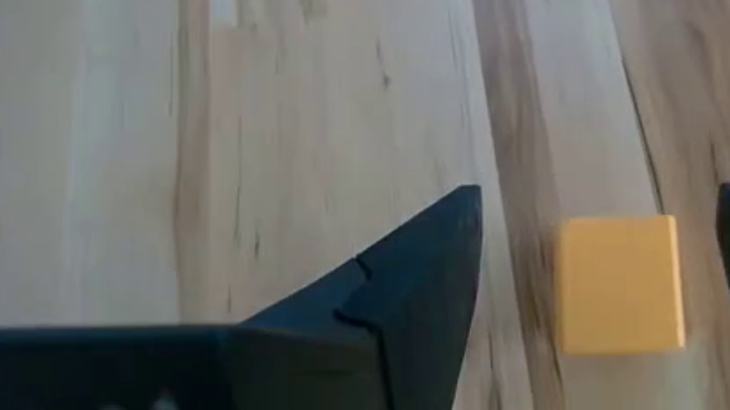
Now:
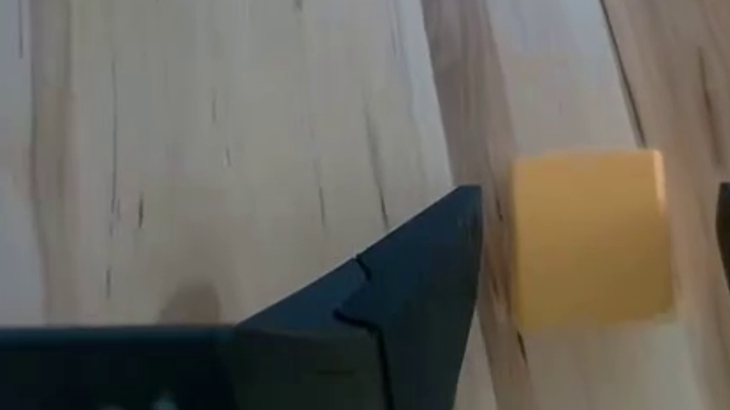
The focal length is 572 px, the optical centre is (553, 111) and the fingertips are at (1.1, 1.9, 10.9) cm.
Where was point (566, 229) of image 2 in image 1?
[600, 278]
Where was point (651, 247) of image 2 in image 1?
[665, 294]
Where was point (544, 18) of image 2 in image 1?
[584, 102]
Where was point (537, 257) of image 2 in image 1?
[576, 300]
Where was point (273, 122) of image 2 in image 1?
[363, 180]
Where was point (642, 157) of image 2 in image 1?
[661, 221]
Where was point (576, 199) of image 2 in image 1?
[608, 255]
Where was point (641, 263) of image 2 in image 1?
[657, 305]
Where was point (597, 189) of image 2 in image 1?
[625, 248]
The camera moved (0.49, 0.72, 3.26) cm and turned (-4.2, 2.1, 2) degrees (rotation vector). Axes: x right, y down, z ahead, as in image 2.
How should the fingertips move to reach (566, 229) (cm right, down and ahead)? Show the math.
In image 1: (600, 278)
Lens distortion: small
Corrected for the turn = (600, 278) rotated by (4.2, -2.1, -2) degrees = (583, 232)
Shift in x = 583 - 566 = 17 px
Pixels from centre = 583 - 553 = 30 px
Depth = (focal length * move right - pixels from centre * move ahead) / shift = (572 * 0.49 - 30 * 3.26) / 17 = (280.28 - 97.8) / 17 = 182.48 / 17 = 10.7 cm
Right of the camera = (x - centre x) * depth / focal length = (566 - 553) * 10.7 / 572 = 0.2 cm
Down from the camera = (y - centre y) * depth / focal length = (229 - 111) * 10.7 / 572 = 2.2 cm
From the fingertips = (right, down, depth) - fingertips = (0.2, 2.2, 10.7) - (1.1, 1.9, 10.9) = (-0.9, 0.3, -0.2) cm
Between the fingers? yes
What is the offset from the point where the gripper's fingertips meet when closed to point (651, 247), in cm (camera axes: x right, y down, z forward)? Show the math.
In image 1: (665, 294)
Lens distortion: small
Corrected for the turn = (665, 294) rotated by (4.2, -2.1, -2) degrees = (647, 244)
Shift in x = 647 - 651 = -4 px, too small to triangulate
Estimated depth ≈ 10.1 cm
Right of the camera = (x - centre x) * depth / focal length = (651 - 553) * 10.1 / 572 = 1.7 cm
Down from the camera = (y - centre y) * depth / focal length = (247 - 111) * 10.1 / 572 = 2.4 cm
From the fingertips = (right, down, depth) - fingertips = (1.7, 2.4, 10.1) - (1.1, 1.9, 10.9) = (0.6, 0.5, -0.8) cm
Between the fingers? yes
